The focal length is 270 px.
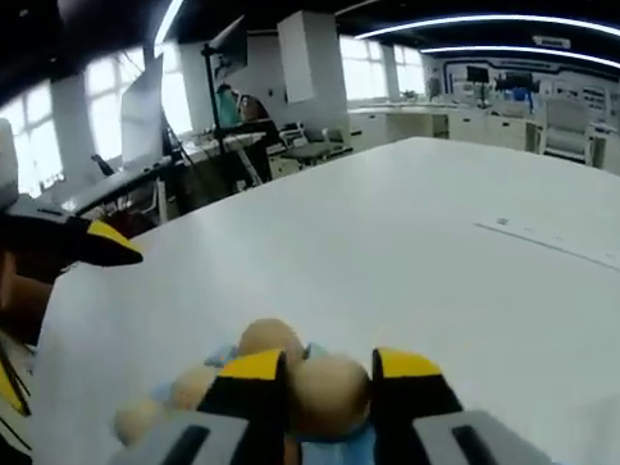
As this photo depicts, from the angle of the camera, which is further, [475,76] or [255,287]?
[475,76]

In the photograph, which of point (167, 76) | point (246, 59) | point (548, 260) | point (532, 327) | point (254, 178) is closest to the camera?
point (532, 327)

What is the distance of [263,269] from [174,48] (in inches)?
187.13

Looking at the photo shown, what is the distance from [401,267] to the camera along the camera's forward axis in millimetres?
261

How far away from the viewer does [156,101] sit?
0.458 m

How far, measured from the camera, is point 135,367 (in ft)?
0.596

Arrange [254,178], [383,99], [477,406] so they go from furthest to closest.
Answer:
[383,99], [254,178], [477,406]

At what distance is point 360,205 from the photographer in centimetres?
41.8

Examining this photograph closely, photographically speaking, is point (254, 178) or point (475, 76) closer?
point (254, 178)

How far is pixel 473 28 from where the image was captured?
371.7 cm

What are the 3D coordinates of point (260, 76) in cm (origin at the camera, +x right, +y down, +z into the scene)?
(-92.2, -275.7, 414.3)

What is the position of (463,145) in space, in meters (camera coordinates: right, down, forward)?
(0.500, -0.287, 0.748)

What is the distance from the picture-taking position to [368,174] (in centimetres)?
56.6

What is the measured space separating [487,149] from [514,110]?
188.4cm

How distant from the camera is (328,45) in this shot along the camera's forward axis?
3603 millimetres

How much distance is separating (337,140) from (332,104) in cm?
207.1

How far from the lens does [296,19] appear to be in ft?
10.653

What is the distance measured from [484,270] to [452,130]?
247.3 centimetres

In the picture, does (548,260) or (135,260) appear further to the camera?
(548,260)

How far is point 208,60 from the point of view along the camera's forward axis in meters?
1.409

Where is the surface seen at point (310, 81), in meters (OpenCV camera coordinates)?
(-0.024, -2.287, 3.620)

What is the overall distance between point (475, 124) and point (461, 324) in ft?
8.099

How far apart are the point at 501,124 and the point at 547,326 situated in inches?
93.85
